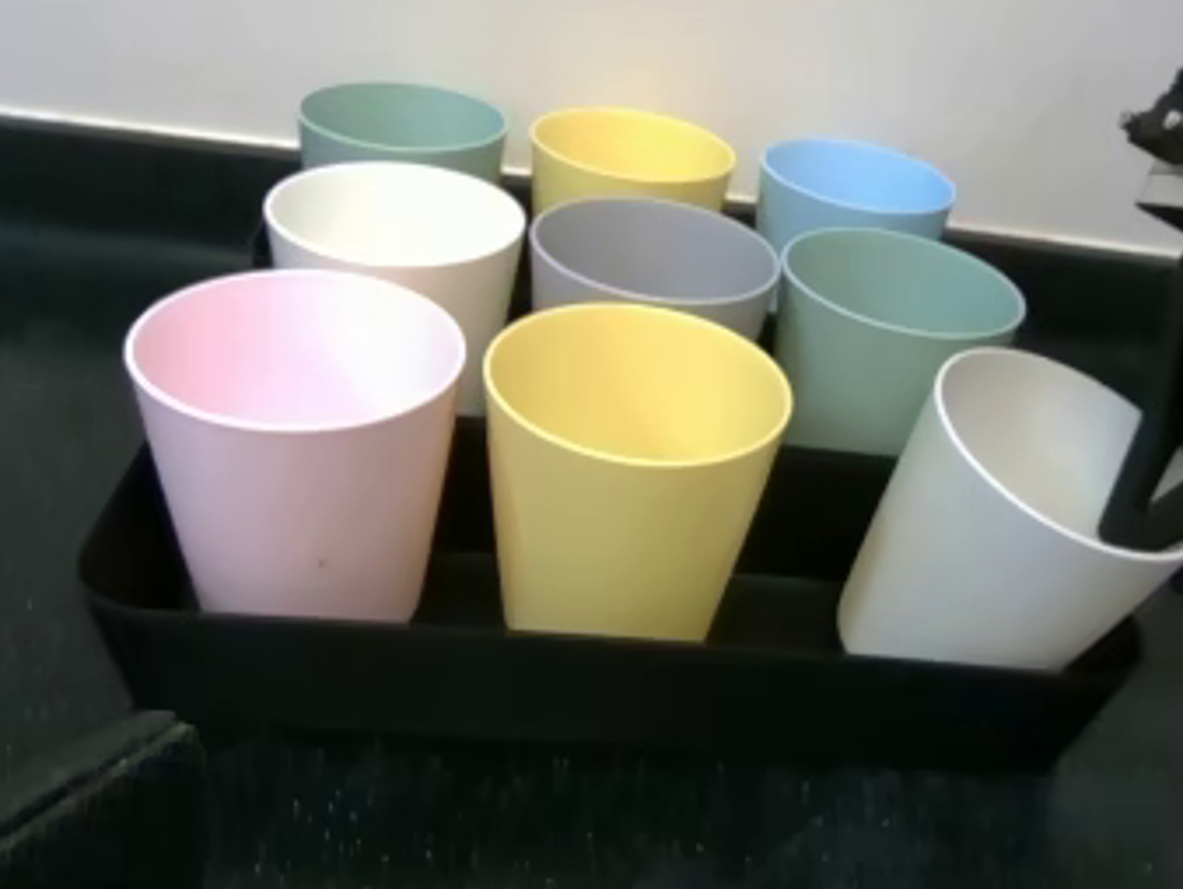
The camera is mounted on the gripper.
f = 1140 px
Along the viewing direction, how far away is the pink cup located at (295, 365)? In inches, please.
11.5
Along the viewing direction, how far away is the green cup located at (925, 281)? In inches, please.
14.8
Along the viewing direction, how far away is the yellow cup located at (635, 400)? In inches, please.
11.9
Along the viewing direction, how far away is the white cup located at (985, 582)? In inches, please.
10.3
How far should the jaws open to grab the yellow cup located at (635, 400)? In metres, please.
0.064
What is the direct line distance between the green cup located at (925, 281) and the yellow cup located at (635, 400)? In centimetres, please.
12.6
